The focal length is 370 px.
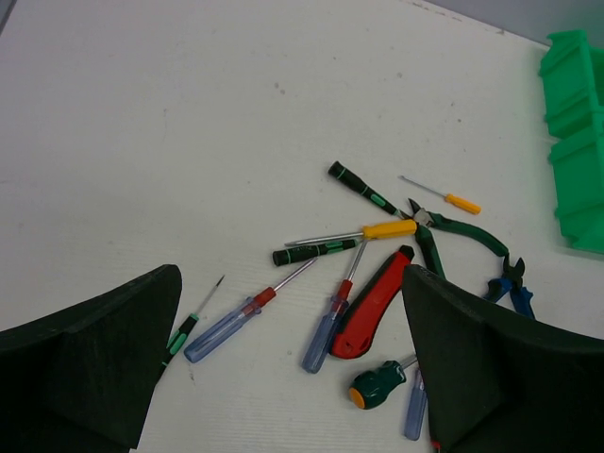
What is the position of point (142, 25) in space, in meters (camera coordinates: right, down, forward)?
(-0.191, -0.242, 0.429)

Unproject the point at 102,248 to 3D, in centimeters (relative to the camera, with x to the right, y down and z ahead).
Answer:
(-19.5, 1.6, 35.3)

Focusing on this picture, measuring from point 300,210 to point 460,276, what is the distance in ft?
0.70

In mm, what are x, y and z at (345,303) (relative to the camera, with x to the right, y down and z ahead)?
(44, 76, 392)

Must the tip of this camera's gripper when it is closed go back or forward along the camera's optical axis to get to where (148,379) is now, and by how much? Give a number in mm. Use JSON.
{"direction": "back", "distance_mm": 30}

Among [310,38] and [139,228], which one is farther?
[310,38]

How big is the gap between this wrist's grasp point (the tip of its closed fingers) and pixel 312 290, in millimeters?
253

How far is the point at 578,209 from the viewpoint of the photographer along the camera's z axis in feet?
1.59

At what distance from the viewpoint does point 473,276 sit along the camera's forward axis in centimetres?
45.8

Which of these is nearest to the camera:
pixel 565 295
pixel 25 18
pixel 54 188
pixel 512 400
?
pixel 512 400

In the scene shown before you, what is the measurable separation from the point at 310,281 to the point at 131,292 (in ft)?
0.98

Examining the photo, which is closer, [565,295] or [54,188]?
[54,188]

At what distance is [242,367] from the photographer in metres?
0.36

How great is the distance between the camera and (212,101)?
42.7cm

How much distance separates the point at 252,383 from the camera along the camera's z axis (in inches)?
14.05

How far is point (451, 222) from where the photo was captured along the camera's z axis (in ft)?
1.50

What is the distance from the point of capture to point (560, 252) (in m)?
0.51

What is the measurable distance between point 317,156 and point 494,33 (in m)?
0.41

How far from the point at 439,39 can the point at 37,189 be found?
567 millimetres

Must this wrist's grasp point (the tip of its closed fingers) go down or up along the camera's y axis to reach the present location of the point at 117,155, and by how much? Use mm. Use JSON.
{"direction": "up", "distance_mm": 96}

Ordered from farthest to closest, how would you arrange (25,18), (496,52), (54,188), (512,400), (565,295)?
1. (496,52)
2. (565,295)
3. (25,18)
4. (54,188)
5. (512,400)

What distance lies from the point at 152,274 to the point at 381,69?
477 mm

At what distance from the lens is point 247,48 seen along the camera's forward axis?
0.46m

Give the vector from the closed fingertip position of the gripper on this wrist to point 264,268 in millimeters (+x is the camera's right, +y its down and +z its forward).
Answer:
(-36, 23, 241)

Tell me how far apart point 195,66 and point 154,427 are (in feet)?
1.27

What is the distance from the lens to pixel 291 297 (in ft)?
1.28

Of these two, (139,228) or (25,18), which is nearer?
(139,228)
